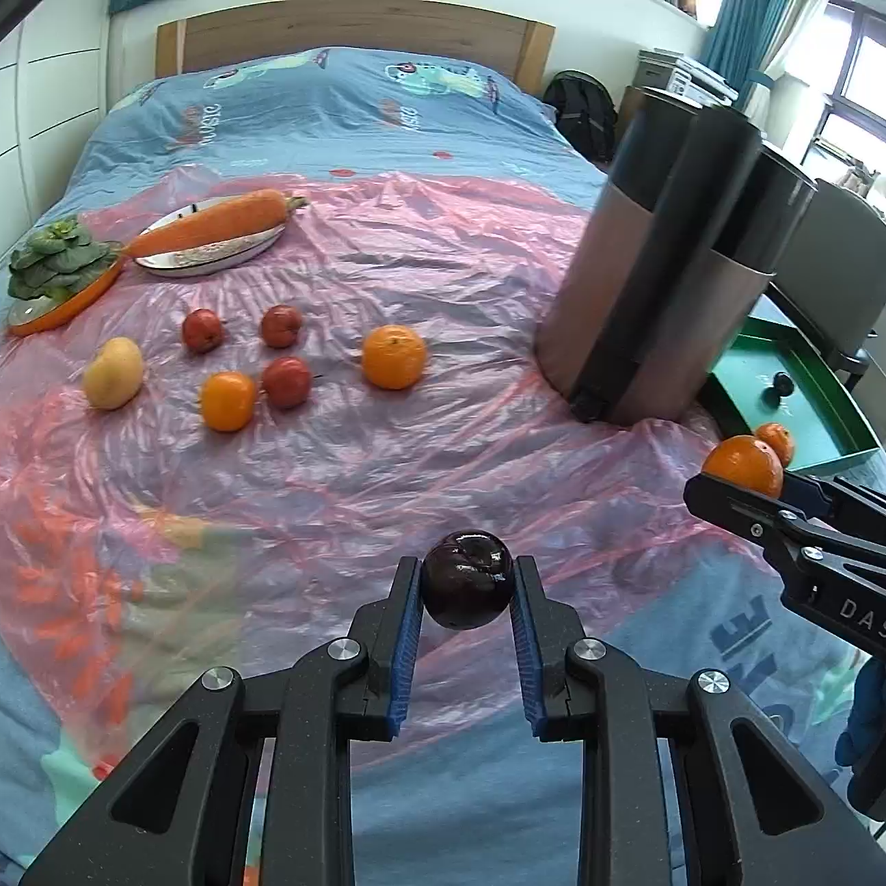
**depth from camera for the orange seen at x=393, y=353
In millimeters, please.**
261 millimeters

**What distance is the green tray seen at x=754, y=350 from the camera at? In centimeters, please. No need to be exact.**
43 centimeters

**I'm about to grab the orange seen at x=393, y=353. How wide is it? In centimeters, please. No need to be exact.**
4 centimeters

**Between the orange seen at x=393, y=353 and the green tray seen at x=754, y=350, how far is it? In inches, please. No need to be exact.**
18 inches

